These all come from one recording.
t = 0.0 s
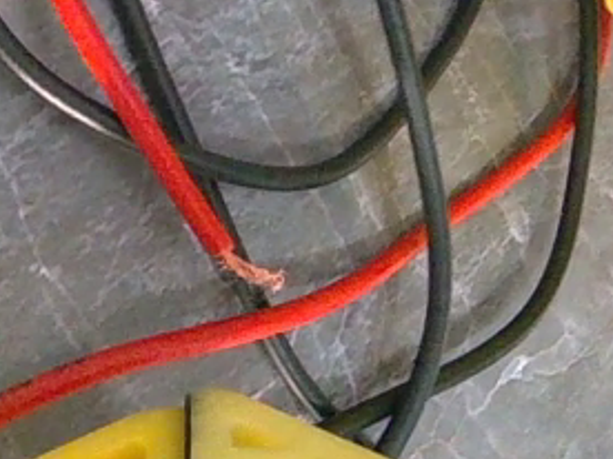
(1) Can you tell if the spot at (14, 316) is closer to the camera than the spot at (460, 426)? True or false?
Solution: True
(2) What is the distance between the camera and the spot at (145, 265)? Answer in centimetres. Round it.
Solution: 11 cm
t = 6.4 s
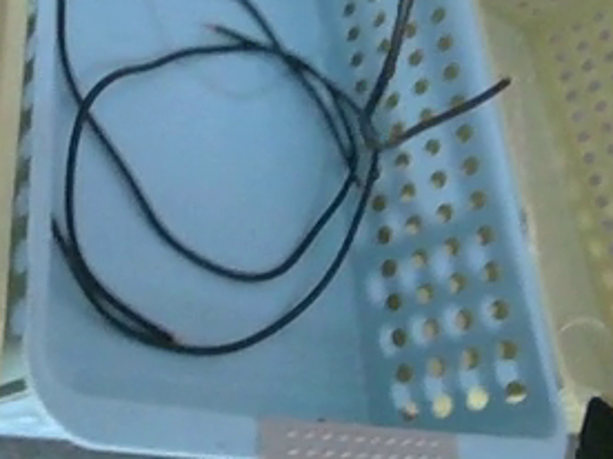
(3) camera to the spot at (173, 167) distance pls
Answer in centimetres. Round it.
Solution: 34 cm
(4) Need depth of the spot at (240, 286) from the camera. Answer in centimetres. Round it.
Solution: 34 cm
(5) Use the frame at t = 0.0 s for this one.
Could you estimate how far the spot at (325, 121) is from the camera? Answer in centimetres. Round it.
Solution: 12 cm
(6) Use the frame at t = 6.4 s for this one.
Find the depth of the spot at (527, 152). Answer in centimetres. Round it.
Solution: 55 cm
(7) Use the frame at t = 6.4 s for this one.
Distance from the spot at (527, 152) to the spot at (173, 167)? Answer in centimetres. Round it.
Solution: 28 cm
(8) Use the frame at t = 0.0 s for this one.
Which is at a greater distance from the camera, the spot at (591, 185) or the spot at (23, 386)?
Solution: The spot at (591, 185)
